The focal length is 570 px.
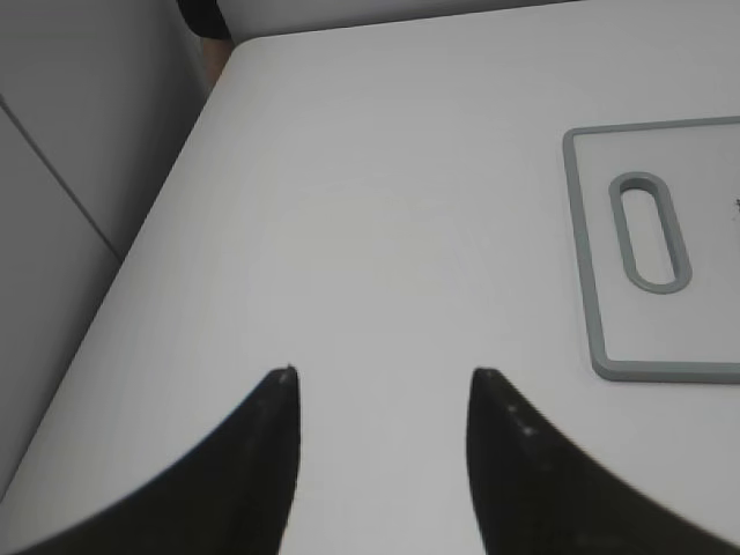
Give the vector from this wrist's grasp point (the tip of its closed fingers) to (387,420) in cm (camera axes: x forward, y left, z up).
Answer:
(23.4, -0.7, -6.7)

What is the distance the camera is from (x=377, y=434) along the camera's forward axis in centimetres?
34.9

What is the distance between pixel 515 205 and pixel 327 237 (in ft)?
0.496

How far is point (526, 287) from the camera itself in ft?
1.296

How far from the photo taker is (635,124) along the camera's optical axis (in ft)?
1.541

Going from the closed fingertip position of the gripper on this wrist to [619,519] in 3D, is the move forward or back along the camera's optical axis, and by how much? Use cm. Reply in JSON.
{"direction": "back", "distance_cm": 5.2}

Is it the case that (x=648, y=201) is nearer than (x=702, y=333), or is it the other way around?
(x=702, y=333)

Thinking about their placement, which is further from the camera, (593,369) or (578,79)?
(578,79)

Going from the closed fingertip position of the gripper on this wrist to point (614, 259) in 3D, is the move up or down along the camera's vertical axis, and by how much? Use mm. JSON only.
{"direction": "up", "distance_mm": 33}

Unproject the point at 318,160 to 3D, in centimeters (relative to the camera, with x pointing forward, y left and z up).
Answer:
(52.9, 5.1, 9.4)

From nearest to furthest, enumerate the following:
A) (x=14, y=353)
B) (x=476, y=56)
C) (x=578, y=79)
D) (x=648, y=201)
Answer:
(x=14, y=353) < (x=648, y=201) < (x=578, y=79) < (x=476, y=56)

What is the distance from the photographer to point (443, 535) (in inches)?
12.05

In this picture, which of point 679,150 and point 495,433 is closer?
point 495,433

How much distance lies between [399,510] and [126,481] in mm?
176

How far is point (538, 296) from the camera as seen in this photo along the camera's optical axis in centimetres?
38.9

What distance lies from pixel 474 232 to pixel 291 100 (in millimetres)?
276

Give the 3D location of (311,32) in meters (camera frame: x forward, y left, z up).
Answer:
(0.682, 0.074, 0.272)

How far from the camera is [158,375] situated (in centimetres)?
40.8

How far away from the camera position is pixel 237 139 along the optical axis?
57.4cm

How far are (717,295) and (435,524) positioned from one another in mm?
225

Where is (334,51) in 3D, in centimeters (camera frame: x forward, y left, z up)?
(64.4, 4.4, 23.6)

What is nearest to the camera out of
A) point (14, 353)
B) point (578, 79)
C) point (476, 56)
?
point (14, 353)

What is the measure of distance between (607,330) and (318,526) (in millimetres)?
211

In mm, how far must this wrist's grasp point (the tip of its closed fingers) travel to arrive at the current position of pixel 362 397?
253

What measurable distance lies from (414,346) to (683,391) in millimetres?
161

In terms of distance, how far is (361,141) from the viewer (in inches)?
21.01

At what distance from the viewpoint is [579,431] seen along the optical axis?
327 mm
